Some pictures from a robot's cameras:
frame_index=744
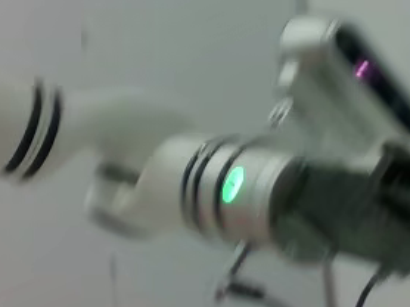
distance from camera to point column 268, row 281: 1.55 metres
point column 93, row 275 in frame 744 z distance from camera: 1.54 metres
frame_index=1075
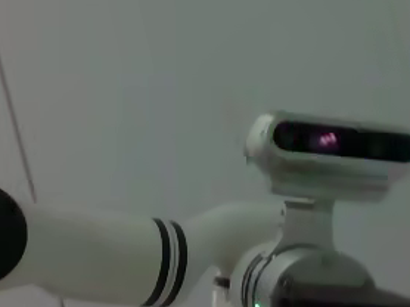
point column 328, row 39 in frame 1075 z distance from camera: 1.43 metres
